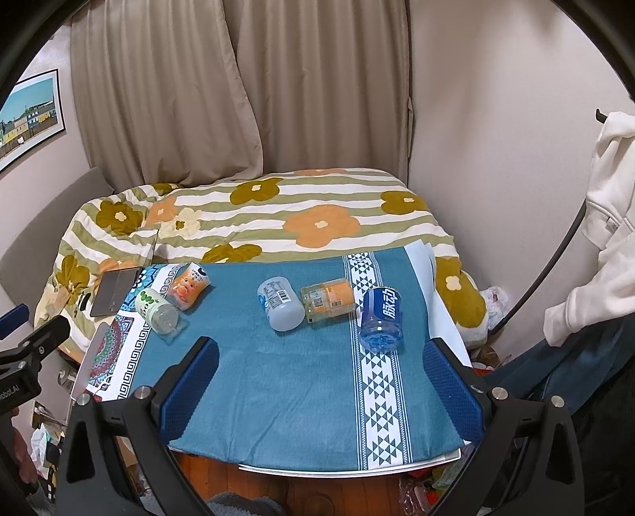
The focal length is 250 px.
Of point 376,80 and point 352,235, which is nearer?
point 352,235

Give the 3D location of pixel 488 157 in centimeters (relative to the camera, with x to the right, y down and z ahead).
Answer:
(62.6, -38.1, 68.3)

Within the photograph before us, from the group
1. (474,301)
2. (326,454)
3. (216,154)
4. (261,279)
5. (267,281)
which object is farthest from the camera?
(216,154)

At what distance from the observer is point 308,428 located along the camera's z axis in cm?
26.7

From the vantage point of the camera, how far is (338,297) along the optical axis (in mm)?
375

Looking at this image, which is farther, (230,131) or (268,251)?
(230,131)

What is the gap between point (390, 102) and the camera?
1216 mm

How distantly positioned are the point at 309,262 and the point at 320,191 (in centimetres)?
69.5

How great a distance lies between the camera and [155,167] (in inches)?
51.64

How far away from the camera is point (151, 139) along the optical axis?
3.863 feet

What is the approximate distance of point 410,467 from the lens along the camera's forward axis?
8.07 inches

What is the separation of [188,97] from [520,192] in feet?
5.38

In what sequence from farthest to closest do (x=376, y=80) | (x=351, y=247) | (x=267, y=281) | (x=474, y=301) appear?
(x=376, y=80) → (x=351, y=247) → (x=474, y=301) → (x=267, y=281)

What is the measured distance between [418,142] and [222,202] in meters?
1.12

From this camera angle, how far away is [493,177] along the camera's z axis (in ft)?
2.25

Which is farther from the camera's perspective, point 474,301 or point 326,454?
point 474,301

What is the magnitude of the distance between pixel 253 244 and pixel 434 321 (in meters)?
0.71

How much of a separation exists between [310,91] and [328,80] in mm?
124

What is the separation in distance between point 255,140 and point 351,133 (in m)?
0.58

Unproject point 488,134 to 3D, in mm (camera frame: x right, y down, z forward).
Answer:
(622, -462, 648)

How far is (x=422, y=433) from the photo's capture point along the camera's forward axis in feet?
0.79

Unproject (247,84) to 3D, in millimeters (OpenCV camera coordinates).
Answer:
(-382, -961, 1061)

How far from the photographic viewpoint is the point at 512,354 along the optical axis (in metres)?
0.61
